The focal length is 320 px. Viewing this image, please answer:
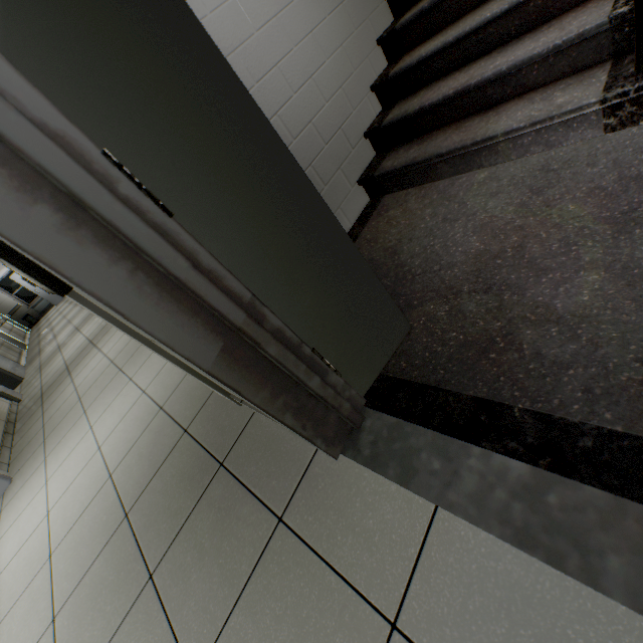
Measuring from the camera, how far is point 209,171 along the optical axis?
0.80 m

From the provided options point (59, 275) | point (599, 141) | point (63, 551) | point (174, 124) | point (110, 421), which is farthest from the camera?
point (110, 421)

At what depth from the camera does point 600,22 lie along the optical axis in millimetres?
1345

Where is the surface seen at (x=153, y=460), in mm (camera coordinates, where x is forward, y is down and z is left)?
(1929, 835, 1010)

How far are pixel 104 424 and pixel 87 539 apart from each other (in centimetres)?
110

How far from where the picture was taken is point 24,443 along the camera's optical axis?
3.82 meters

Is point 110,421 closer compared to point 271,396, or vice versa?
point 271,396

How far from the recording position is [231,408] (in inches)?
70.4

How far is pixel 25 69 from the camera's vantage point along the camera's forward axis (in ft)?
1.93

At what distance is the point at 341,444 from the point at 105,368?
3671 millimetres

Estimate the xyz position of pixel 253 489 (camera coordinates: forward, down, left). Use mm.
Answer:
(1336, 699, 282)

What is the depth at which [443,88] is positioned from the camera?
1928 millimetres

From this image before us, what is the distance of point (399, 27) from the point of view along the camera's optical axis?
2.20 meters

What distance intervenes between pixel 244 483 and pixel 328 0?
282 centimetres

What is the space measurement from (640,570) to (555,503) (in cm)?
16

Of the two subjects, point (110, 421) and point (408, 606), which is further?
point (110, 421)

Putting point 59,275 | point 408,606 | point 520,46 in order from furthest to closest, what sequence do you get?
1. point 520,46
2. point 408,606
3. point 59,275

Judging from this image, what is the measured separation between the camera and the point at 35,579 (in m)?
1.88

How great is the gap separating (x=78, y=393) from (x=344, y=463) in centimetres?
397

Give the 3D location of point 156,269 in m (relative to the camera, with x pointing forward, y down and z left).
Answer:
(0.74, -0.12, 0.38)

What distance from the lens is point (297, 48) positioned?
191 cm

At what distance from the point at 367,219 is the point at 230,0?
4.41ft

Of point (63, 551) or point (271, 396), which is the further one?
point (63, 551)
